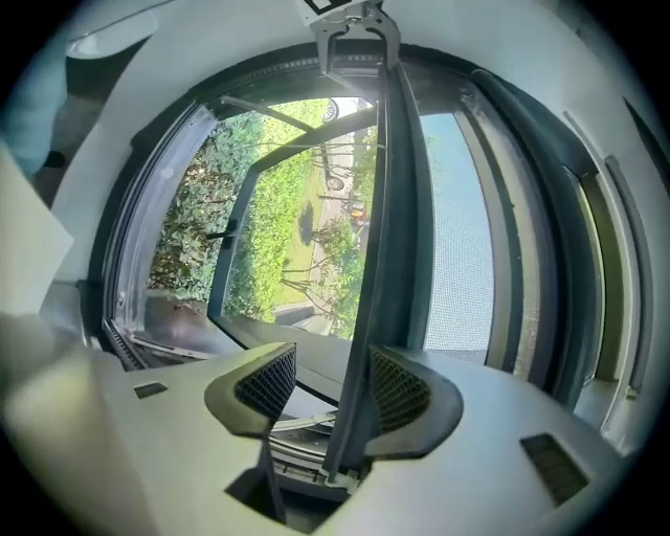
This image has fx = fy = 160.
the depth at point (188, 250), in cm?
49.5
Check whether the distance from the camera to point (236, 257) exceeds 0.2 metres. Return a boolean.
true
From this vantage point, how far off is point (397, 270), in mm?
99
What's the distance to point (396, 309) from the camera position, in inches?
3.8
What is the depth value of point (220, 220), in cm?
61.3
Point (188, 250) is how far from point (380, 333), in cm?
71.9
